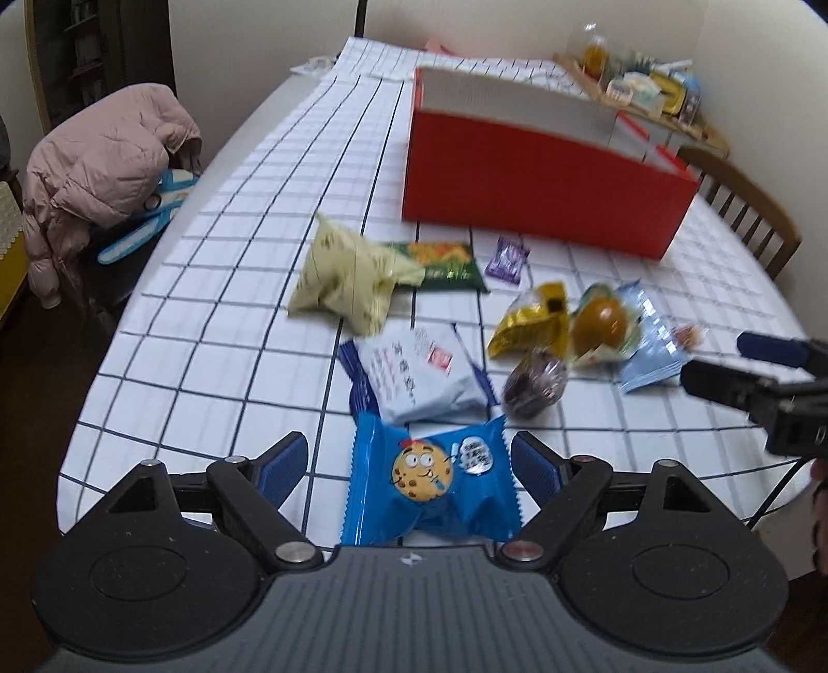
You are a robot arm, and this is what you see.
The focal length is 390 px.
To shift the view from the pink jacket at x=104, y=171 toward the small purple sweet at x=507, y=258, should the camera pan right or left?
right
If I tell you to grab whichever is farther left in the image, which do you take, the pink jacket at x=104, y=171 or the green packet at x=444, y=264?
the pink jacket
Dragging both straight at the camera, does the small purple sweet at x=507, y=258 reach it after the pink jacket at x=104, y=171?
no
